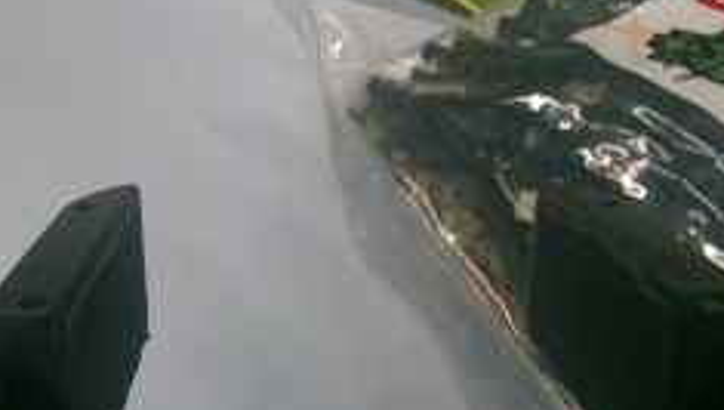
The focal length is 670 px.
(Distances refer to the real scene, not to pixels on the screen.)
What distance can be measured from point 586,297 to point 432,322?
7.6 centimetres

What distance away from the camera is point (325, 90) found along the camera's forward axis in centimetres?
20.5

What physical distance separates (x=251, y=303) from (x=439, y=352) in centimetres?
4.6

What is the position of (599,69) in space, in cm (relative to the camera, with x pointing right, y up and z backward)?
(5.4, 3.1, -16.0)

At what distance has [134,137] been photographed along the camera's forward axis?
19.9 centimetres

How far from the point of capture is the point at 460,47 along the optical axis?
179 millimetres

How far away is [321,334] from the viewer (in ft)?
0.523

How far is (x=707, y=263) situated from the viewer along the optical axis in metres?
0.079

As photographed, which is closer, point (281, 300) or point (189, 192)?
point (281, 300)

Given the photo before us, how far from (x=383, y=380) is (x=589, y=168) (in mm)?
63

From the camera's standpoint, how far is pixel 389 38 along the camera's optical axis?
0.707 feet

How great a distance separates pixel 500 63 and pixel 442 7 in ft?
0.210

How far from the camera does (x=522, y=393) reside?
0.149 m

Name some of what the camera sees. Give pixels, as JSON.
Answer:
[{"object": "clear seaweed bag", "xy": [617, 164]}]

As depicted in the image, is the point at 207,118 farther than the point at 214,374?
Yes

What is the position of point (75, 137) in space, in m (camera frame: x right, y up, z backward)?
(-0.090, 0.021, -0.201)

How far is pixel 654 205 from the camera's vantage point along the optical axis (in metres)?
0.137

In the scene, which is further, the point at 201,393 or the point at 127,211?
the point at 201,393
